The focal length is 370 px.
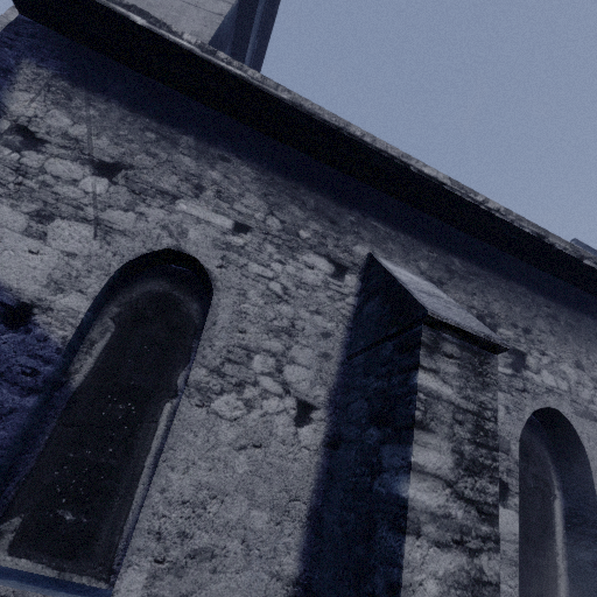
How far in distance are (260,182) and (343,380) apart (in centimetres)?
224

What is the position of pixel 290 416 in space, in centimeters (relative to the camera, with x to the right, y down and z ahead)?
(-7, 103, 319)

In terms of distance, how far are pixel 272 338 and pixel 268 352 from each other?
14 centimetres

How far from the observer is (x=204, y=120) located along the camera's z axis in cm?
408

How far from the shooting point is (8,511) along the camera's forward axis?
2618mm

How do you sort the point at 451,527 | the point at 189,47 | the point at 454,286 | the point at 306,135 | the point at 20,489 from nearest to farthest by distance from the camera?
the point at 451,527, the point at 20,489, the point at 189,47, the point at 306,135, the point at 454,286

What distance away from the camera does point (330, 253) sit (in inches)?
157

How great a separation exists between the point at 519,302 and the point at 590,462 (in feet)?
6.29

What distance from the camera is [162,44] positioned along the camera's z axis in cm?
354

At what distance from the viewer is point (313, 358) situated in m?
3.46

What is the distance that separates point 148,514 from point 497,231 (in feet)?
15.1

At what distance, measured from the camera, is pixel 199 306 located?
3.63 m

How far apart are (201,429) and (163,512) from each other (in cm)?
61

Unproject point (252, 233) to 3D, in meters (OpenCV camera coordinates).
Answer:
(-0.46, -0.64, 3.75)

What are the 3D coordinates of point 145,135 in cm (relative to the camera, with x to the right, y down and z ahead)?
(-153, -161, 377)

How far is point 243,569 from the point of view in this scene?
266 centimetres

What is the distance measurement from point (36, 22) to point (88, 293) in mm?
2995

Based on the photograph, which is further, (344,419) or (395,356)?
(344,419)

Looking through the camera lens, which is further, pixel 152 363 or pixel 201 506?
pixel 152 363

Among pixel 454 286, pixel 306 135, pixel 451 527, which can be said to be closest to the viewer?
pixel 451 527

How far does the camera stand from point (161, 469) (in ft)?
8.96

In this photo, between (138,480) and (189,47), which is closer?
(138,480)

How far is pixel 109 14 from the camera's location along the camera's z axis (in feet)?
11.2
